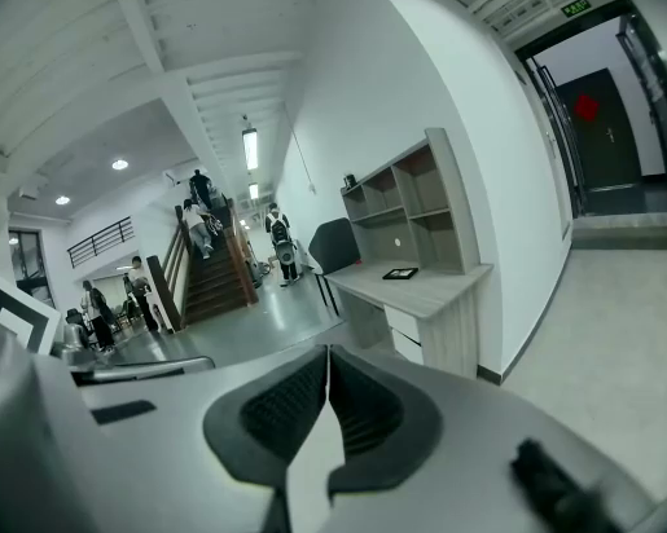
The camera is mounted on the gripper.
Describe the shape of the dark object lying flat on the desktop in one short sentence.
The dark object on the desktop is flat and rectangular.
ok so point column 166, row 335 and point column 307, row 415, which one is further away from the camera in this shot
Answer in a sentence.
Of point column 166, row 335 and point column 307, row 415, the one sitting further away is point column 166, row 335.
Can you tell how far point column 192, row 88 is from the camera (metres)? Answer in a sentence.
From the lens, point column 192, row 88 is about 1.258 metres away.
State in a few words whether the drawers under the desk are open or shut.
Shut
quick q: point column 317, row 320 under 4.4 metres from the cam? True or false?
true
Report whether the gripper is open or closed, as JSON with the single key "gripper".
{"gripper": "closed"}
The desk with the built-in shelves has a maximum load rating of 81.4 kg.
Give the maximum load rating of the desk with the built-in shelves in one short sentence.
The desk's maximum load rating is 81.4 kg.
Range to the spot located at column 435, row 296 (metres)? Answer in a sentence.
From the viewpoint of this photo, the spot located at column 435, row 296 is 0.658 metres away.
